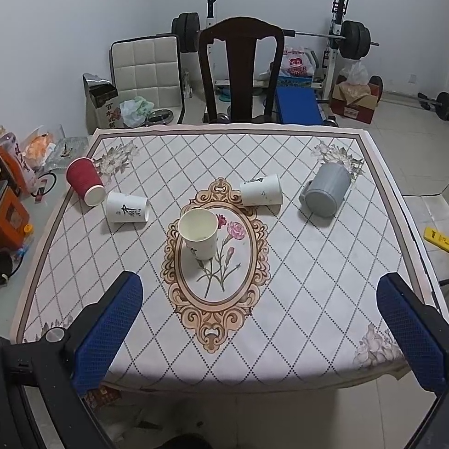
### From this view, does the grey handled mug appear narrower than 5 in?
yes

### which direction does the white cup located at (198,224) need to be dragged to reach the red ribbed paper cup located at (83,176), right or left?
left

### Is the grey handled mug on the right-hand or left-hand side of the white cup located at (198,224) in this picture?
right

